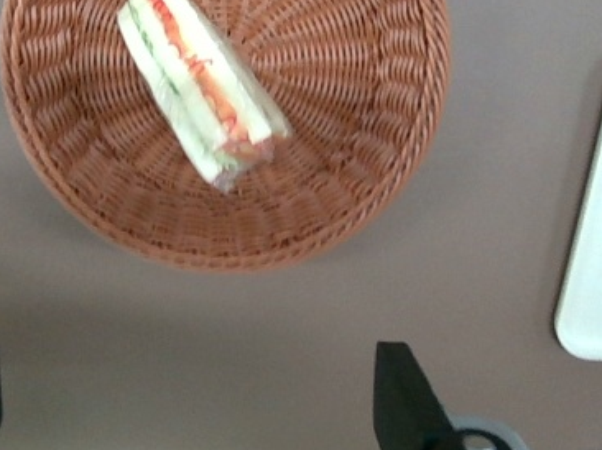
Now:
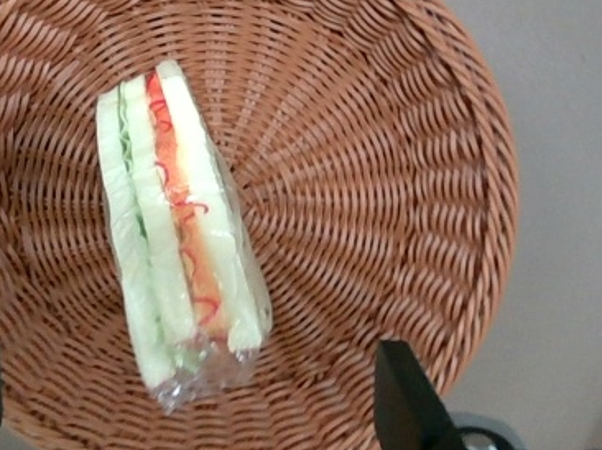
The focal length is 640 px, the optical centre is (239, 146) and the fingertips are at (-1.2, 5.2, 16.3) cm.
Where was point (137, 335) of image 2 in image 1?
[191, 153]
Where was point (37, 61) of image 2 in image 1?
[65, 4]
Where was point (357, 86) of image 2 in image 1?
out of view
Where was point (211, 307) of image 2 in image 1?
[232, 120]
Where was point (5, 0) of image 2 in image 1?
out of view
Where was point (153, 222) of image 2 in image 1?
[179, 82]
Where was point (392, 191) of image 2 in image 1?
[353, 8]
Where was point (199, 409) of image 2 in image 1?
[266, 209]
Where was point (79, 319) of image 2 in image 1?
[162, 176]
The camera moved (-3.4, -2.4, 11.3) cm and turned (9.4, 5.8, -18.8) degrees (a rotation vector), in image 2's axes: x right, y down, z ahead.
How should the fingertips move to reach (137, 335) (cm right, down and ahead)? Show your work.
Same point in image 1: (191, 153)
Lens distortion: small
With the camera's turn undone = (191, 153) rotated by (-9.4, -5.8, 18.8) degrees = (108, 231)
Parallax in y = 231 - 335 = -104 px
Pixels from centre = 231 - 146 = 85 px
Depth = (focal length * move down - pixels from centre * move ahead) / parallax = (640 * (-2.4) - 85 * 11.3) / (-104) = (-1536 - 960.5) / (-104) = -2496.5 / (-104) = 24.0 cm
Right of the camera = (x - centre x) * depth / focal length = (137 - 239) * 24.0 / 640 = -3.8 cm
Down from the camera = (y - centre y) * depth / focal length = (335 - 146) * 24.0 / 640 = 7.1 cm
Offset = (right, down, depth) - fingertips = (-3.8, 7.1, 24.0) - (-1.2, 5.2, 16.3) = (-2.6, 1.9, 7.7) cm
Is that point where the fingertips would close? no
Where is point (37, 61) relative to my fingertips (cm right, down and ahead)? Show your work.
Same point in image 1: (65, 4)
Lens distortion: small
With the camera's turn undone = (65, 4) rotated by (-9.4, -5.8, 18.8) degrees = (39, 48)
Parallax in y = 48 - 61 = -13 px
Pixels from centre = 48 - 146 = -98 px
Depth = (focal length * move down - pixels from centre * move ahead) / parallax = (640 * (-2.4) - (-98) * 11.3) / (-13) = (-1536 - (-1107.4)) / (-13) = -428.6 / (-13) = 33.0 cm
Right of the camera = (x - centre x) * depth / focal length = (37 - 239) * 33.0 / 640 = -10.4 cm
Down from the camera = (y - centre y) * depth / focal length = (61 - 146) * 33.0 / 640 = -4.4 cm
Offset = (right, down, depth) - fingertips = (-10.4, -4.4, 33.0) - (-1.2, 5.2, 16.3) = (-9.2, -9.6, 16.7) cm
Is that point where the fingertips would close? no
